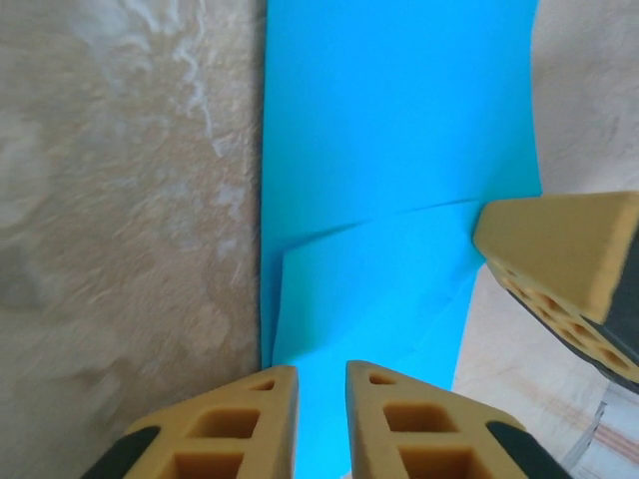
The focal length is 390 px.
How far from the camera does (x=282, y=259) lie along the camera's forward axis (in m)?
0.086

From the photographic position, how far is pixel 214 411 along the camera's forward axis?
0.071 metres

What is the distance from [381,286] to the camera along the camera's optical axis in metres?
0.110

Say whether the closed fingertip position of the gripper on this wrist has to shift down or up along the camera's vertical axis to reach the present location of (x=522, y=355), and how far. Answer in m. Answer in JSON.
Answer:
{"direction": "down", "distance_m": 0.036}

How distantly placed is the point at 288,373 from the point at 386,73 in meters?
0.070

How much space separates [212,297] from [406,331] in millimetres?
73

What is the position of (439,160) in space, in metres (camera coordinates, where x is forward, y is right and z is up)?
(0.110, 0.035, 0.022)

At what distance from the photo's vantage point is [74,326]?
0.063 metres

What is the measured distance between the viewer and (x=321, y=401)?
0.111m

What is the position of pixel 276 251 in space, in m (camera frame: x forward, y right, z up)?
(0.084, -0.008, -0.003)

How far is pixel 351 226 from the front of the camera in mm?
96

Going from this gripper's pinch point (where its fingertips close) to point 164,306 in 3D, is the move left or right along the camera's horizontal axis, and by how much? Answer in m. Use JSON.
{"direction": "left", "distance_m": 0.029}

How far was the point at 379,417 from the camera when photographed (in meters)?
0.066

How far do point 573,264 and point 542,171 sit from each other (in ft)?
0.245

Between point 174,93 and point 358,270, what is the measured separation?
62mm

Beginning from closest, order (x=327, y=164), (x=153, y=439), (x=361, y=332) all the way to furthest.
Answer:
(x=153, y=439)
(x=327, y=164)
(x=361, y=332)

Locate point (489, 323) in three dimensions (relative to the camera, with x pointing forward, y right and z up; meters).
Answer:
(0.178, 0.080, -0.040)

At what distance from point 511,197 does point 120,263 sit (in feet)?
0.434

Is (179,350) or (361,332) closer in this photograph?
(179,350)

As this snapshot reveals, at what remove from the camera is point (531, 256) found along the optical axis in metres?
0.109

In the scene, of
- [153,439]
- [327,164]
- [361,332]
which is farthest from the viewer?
[361,332]

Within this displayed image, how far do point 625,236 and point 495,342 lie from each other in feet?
0.361

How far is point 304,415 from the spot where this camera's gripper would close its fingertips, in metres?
0.022

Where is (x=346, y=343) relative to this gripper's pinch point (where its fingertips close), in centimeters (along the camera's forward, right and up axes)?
(1.5, 0.8, 0.4)

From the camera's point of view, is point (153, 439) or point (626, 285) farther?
point (626, 285)

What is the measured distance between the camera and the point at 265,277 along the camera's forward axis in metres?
0.084

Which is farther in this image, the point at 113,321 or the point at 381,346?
the point at 381,346
